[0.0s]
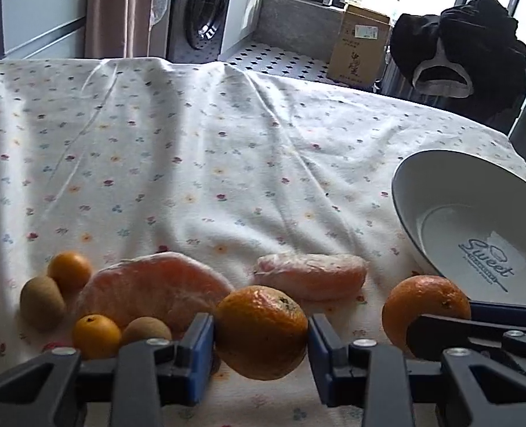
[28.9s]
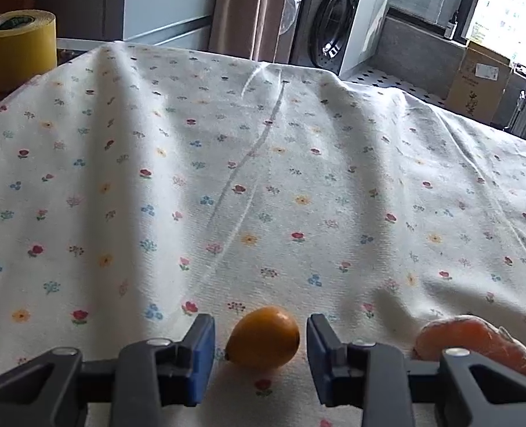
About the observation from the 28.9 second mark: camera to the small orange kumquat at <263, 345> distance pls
15.7 centimetres

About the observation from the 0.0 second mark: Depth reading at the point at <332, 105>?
48.4 centimetres

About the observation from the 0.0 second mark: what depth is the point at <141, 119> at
38.0 centimetres

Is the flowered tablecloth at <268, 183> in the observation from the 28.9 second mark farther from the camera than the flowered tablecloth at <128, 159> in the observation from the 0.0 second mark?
Nope

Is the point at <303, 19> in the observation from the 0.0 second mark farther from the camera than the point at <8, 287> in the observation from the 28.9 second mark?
Yep

